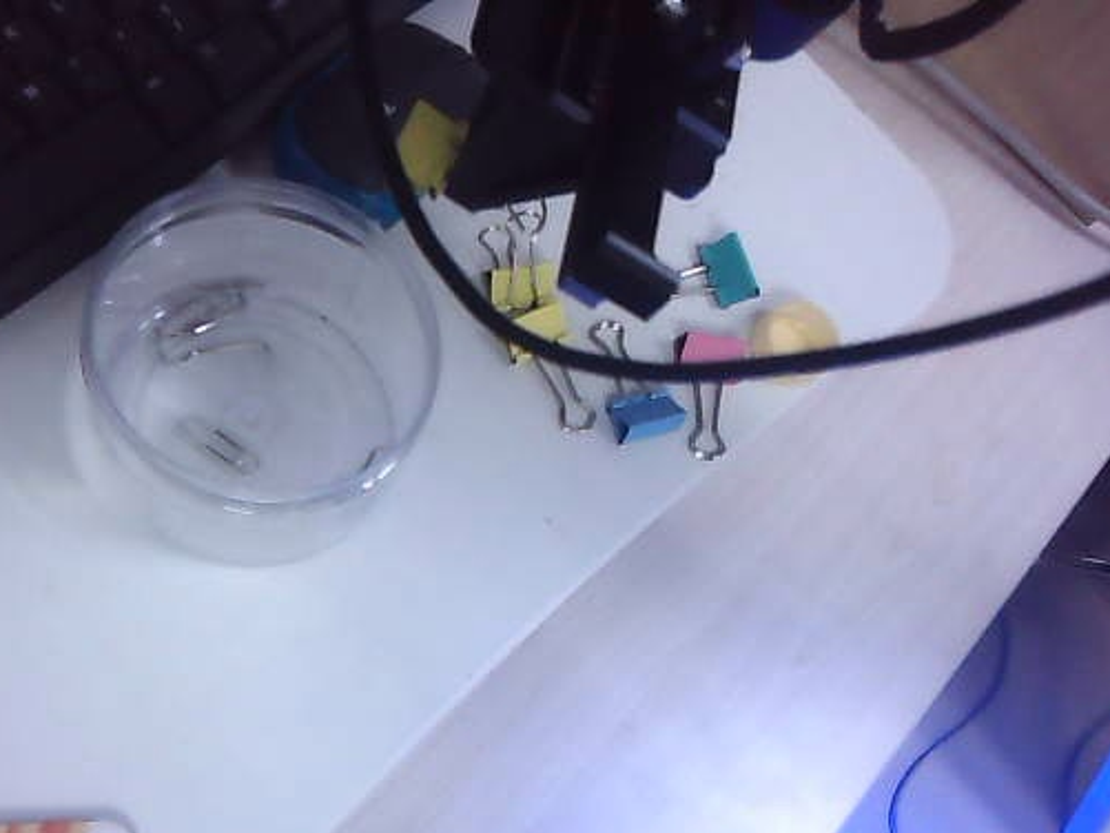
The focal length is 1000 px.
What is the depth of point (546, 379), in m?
0.375
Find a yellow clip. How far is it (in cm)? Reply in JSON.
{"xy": [428, 142], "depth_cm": 28.6}
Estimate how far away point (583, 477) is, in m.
0.368
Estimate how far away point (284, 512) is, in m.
0.330
